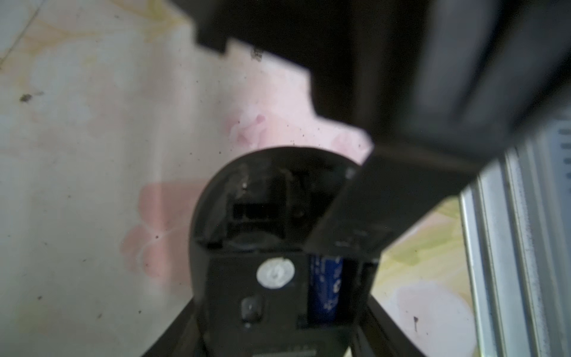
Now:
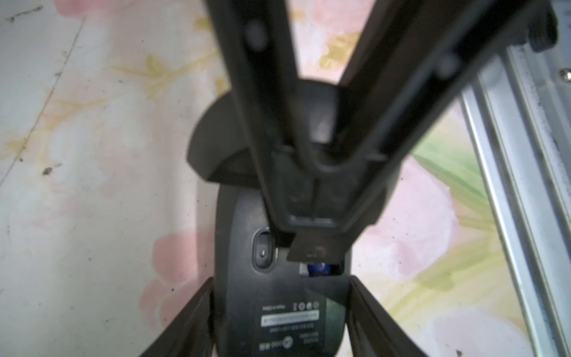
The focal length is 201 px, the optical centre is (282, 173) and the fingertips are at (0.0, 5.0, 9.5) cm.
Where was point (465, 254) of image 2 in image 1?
[432, 236]
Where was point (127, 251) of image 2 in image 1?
[112, 193]
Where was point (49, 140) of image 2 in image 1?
[30, 65]
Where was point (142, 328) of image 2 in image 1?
[122, 271]
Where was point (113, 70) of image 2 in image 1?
[110, 3]
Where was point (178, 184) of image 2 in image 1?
[173, 135]
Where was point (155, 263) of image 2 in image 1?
[141, 209]
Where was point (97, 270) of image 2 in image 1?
[75, 209]
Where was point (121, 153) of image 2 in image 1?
[111, 92]
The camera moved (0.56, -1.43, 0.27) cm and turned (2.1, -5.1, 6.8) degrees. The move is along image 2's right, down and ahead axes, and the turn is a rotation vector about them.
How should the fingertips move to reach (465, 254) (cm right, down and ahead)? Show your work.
Same point in image 1: (432, 236)
Lens distortion: small
With the camera's turn undone = (432, 236) rotated by (-2.1, 5.1, -6.8) degrees = (472, 228)
Parallax in y = 228 - 254 = -26 px
Pixels from centre = 228 - 173 = 55 px
Depth = (focal length * move down - pixels from centre * move ahead) / parallax = (201 * (-1.43) - 55 * 0.27) / (-26) = (-287.43 - 14.85) / (-26) = -302.28 / (-26) = 11.6 cm
Right of the camera ≈ 10.7 cm
Down from the camera ≈ 4.4 cm
From the fingertips = (right, down, depth) - fingertips = (10.7, 4.4, 11.6) - (0.0, 5.0, 9.5) = (10.7, -0.6, 2.1) cm
Between the fingers? no
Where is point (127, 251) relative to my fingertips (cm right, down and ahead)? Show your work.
Same point in image 1: (112, 193)
Lens distortion: small, but non-square pixels can throw off triangulation
Depth ≈ 9.8 cm
Right of the camera ≈ -7.6 cm
Down from the camera ≈ 3.6 cm
From the fingertips = (right, down, depth) - fingertips = (-7.6, 3.6, 9.8) - (0.0, 5.0, 9.5) = (-7.6, -1.4, 0.3) cm
Between the fingers? no
